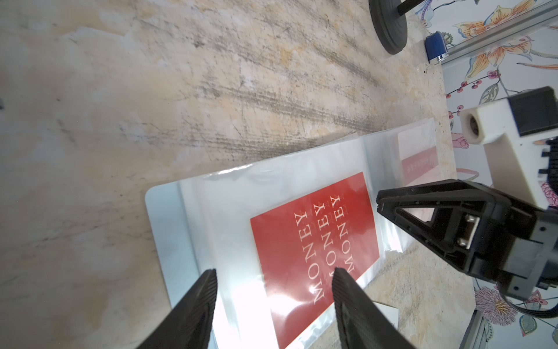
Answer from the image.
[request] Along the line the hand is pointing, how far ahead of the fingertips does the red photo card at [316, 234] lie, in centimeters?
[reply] 5.7 cm
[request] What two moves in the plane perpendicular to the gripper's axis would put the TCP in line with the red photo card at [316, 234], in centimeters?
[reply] right: 3.3 cm; down: 2.7 cm
